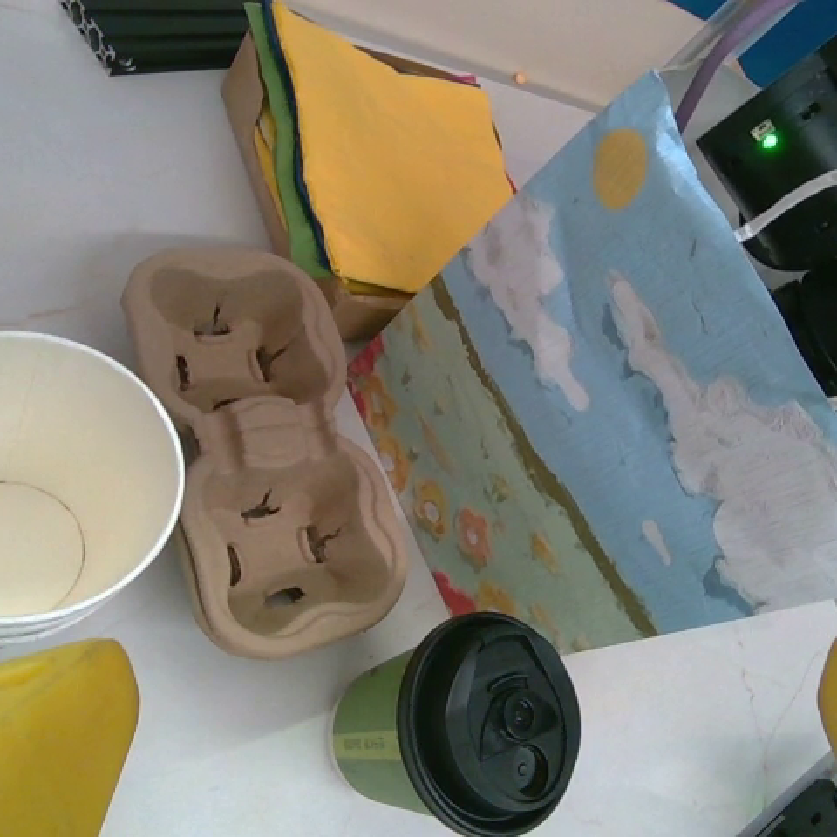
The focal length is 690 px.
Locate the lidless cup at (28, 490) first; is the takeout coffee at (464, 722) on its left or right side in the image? right
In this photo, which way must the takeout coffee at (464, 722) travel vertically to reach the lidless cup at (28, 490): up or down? up
